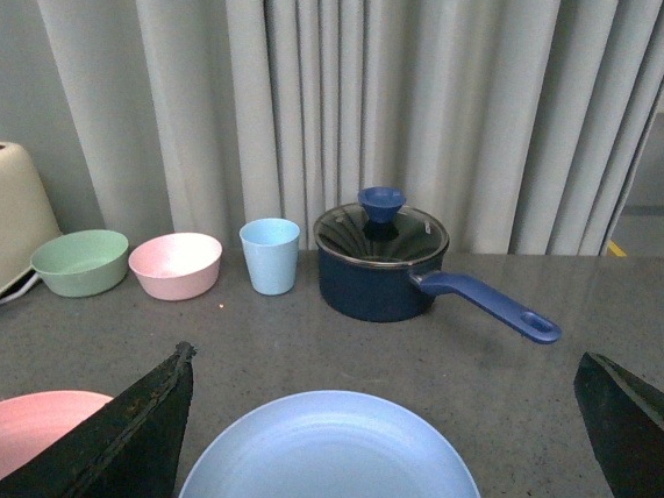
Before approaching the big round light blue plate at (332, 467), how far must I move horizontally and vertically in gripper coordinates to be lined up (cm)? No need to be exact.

left: 2, down: 28

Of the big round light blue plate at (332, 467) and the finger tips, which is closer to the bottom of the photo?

the big round light blue plate at (332, 467)

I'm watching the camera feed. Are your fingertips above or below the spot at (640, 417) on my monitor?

above

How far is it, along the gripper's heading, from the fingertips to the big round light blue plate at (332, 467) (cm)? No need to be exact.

18

